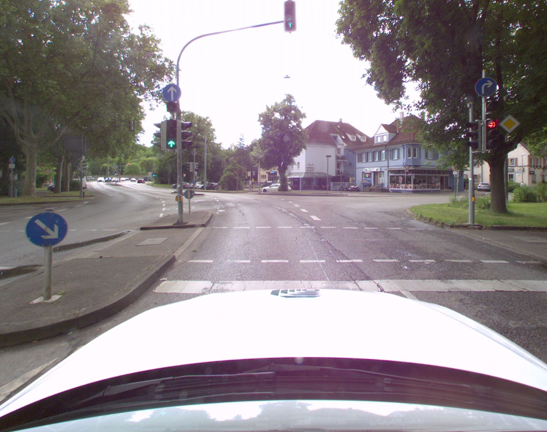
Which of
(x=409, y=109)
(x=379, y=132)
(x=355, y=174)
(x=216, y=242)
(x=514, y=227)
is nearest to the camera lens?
(x=216, y=242)

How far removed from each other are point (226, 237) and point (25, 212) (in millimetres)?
15005

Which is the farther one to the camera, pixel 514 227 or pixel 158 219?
pixel 158 219

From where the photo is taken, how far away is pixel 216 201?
2190cm

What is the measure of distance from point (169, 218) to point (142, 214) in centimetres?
308

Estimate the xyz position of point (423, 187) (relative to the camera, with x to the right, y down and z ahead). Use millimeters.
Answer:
(21459, -4017, 41542)

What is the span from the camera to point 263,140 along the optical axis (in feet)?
112

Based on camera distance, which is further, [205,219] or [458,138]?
[458,138]

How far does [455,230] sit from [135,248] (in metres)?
8.87

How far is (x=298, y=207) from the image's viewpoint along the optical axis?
17.1 meters

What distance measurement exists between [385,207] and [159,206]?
13.6 metres

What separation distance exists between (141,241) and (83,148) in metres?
23.4

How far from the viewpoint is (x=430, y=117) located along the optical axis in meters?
15.7

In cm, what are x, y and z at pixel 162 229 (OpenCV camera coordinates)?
(-345, 38, 972)

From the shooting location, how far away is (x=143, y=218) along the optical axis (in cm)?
1299

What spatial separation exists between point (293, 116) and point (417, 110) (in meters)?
20.2

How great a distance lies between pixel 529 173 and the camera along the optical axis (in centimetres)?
4572

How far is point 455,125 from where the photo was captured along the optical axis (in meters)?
12.6

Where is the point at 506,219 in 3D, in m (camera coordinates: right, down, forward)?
(8.93, 0.13, 11.11)

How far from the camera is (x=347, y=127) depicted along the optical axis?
2454 inches

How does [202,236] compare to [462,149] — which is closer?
[202,236]

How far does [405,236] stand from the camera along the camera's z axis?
8.16 m

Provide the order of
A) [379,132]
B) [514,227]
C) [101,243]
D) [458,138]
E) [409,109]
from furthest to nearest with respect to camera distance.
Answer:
[379,132], [409,109], [458,138], [514,227], [101,243]
